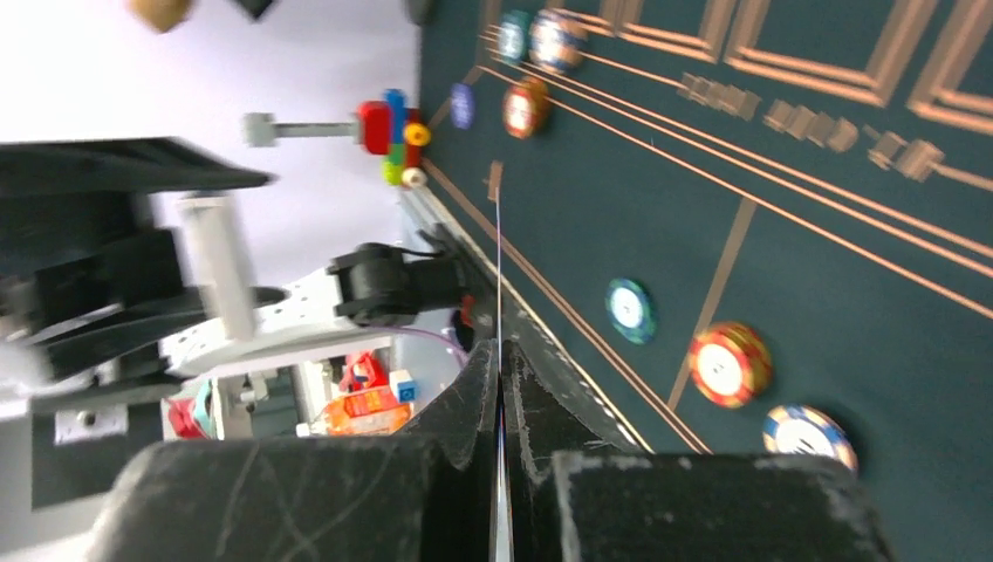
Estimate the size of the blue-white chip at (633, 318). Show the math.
Physical span ≈ 4.6 cm
Endpoints: (620, 279), (642, 343)
Span in the image = √((642 − 620)² + (343 − 279)²) = 68 px
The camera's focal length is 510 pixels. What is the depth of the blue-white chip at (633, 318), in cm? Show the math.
Distance = focal length × physical span ÷ span in the image = 510 × 4.6 ÷ 68 = 34.5 cm
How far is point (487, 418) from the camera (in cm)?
8.9
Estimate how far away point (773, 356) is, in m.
0.258
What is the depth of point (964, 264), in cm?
18.2
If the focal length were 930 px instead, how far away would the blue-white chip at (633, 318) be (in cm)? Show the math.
Distance = focal length × physical span ÷ span in the image = 930 × 4.6 ÷ 68 = 62.9 cm
